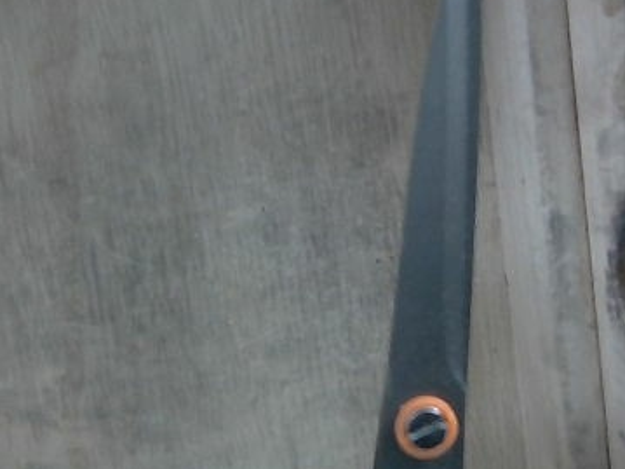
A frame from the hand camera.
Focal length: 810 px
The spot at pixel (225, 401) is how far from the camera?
About 218mm
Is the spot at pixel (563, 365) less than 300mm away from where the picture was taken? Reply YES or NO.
YES
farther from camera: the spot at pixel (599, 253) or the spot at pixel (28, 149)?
The spot at pixel (28, 149)
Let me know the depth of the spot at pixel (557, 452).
About 200mm
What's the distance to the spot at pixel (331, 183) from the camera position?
About 215mm
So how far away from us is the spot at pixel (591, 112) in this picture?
About 173mm
